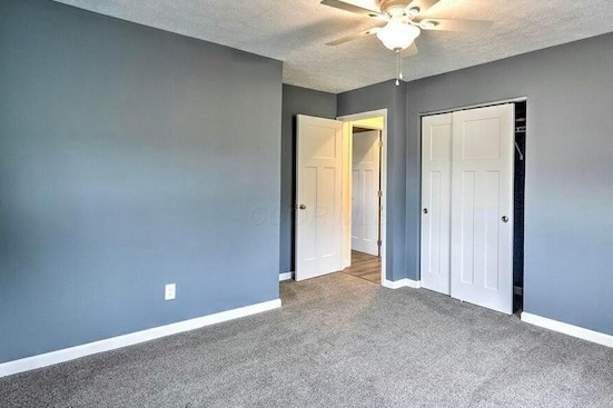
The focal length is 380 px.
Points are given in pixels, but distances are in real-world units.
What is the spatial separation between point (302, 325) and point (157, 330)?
1196 mm

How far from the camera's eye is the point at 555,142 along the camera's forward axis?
325cm

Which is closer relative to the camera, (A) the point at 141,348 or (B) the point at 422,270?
(A) the point at 141,348

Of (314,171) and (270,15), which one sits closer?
(270,15)

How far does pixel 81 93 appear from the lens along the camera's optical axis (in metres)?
2.78

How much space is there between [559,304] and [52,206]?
13.3ft

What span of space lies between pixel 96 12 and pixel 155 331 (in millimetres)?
2426

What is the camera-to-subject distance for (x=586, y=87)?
3.06m

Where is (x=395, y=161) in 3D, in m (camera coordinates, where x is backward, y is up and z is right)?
(-4.49, 0.50, 1.05)

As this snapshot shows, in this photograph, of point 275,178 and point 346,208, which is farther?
point 346,208

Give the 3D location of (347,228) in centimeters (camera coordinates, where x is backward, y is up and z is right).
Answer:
(-553, -36, 60)

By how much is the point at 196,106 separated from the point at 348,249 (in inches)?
123

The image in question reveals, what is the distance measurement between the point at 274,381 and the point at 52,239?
1787mm

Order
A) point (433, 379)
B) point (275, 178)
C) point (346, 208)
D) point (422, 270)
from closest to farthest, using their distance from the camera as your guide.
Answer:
point (433, 379), point (275, 178), point (422, 270), point (346, 208)

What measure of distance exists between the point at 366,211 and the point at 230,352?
4161 millimetres

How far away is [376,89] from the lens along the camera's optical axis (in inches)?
182

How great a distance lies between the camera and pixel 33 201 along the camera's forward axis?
2602 mm

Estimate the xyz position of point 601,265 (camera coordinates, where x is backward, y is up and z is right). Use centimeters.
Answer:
(-299, -49, 237)

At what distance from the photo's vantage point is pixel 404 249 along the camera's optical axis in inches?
181

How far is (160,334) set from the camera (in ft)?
10.3

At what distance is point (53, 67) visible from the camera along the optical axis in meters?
2.68

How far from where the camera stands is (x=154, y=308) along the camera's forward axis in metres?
3.11

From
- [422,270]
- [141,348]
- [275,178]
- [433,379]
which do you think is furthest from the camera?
[422,270]
